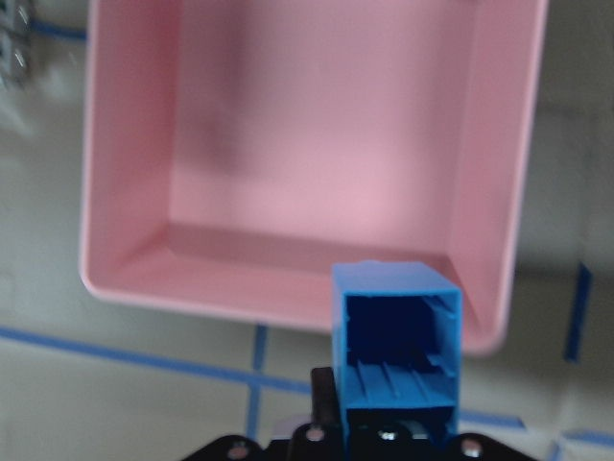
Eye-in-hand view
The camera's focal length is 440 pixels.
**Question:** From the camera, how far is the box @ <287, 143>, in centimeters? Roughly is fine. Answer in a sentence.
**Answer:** The camera is separated from the box @ <287, 143> by 34 cm.

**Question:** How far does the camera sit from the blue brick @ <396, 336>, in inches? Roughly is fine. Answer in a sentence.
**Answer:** The estimated depth of the blue brick @ <396, 336> from the camera is 7 in.

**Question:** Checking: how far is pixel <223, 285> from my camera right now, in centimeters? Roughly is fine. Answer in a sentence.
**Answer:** The estimated depth of pixel <223, 285> from the camera is 30 cm.

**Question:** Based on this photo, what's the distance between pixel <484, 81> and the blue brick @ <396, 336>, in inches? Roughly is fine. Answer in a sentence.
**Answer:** The real-world distance between pixel <484, 81> and the blue brick @ <396, 336> is approximately 8 in.

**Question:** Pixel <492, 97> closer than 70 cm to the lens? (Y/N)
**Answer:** Y

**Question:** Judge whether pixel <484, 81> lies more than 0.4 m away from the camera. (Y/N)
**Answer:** N

